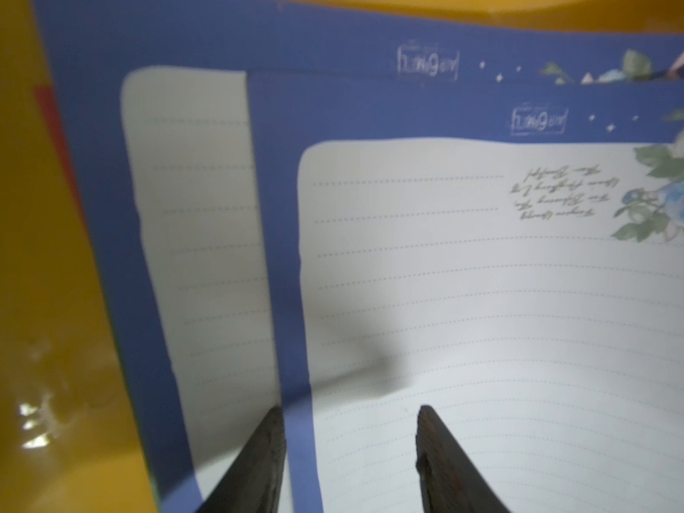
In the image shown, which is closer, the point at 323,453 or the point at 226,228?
the point at 226,228

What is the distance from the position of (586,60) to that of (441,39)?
0.044 m

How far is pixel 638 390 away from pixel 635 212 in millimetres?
67

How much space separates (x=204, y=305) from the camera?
0.078m

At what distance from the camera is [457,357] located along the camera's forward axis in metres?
0.102

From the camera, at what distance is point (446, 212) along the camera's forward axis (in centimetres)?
8.4

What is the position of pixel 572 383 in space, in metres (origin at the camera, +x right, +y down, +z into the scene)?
(0.092, 0.047, 0.112)

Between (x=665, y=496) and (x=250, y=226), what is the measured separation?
0.201 metres

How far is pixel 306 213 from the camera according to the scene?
7.6 centimetres

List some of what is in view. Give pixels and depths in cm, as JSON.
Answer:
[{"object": "top sheet", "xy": [519, 311], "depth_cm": 10.0}]

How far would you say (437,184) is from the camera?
0.266 ft

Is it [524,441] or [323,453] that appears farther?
[524,441]

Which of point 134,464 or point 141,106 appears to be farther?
point 134,464

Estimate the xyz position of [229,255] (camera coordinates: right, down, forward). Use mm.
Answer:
(-29, 0, 75)

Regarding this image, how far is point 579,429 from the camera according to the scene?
11.9 cm

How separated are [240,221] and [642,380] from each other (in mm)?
153

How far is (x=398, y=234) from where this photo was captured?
0.083 metres

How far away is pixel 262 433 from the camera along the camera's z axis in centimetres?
8.1
